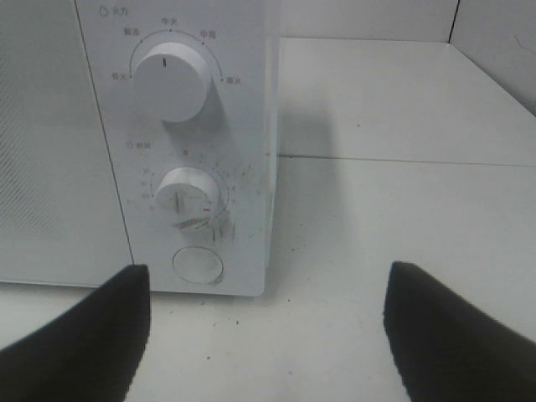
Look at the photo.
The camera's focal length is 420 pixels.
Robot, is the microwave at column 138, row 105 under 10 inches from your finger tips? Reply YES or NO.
YES.
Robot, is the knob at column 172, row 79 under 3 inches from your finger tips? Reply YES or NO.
NO.
